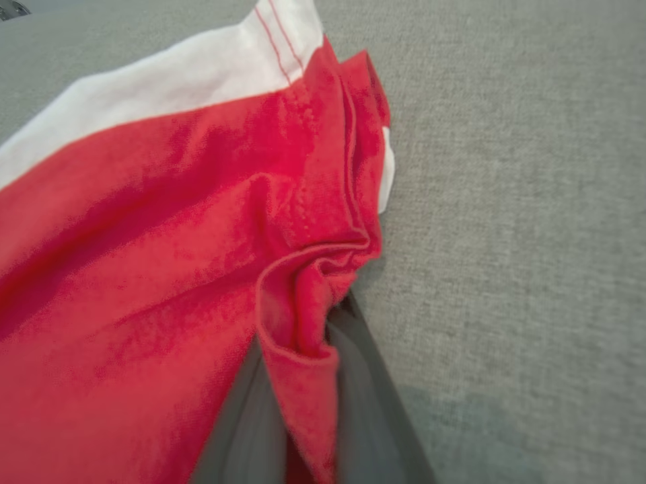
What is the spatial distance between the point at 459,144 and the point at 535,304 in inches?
2.11

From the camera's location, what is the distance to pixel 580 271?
0.09 metres

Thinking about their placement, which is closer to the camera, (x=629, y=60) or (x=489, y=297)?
(x=489, y=297)

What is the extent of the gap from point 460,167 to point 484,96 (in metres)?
0.03

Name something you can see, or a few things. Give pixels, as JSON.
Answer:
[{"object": "cloth", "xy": [105, 269]}]

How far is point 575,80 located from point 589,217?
5.4 cm

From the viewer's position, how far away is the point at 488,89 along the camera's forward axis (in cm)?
11.7

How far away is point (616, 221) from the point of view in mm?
91

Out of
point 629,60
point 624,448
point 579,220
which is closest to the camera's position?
point 624,448

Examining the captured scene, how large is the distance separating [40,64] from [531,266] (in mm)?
280

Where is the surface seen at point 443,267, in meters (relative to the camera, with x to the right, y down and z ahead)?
(0.032, 0.007, 0.093)

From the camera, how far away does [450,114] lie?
11.5 cm

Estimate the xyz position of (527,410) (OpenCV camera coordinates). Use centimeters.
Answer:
(4.6, 3.8, 7.7)

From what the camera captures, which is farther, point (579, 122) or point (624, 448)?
point (579, 122)

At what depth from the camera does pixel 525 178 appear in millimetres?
100

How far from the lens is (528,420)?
76 mm

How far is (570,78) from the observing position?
114 millimetres

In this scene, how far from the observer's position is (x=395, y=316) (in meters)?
0.09
